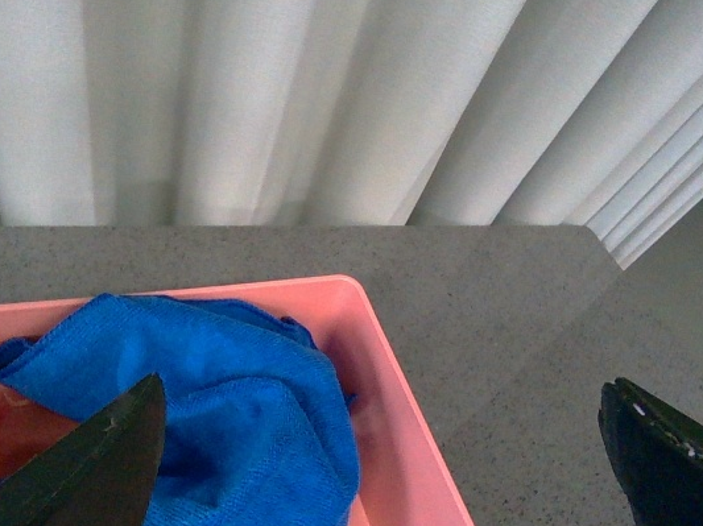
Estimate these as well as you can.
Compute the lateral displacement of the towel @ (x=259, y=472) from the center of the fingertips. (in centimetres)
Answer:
4.5 cm left.
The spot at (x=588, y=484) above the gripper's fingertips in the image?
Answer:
No.
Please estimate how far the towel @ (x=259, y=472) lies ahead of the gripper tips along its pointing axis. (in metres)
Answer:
~0.105 m.
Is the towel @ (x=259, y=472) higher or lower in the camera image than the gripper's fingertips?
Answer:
Lower.
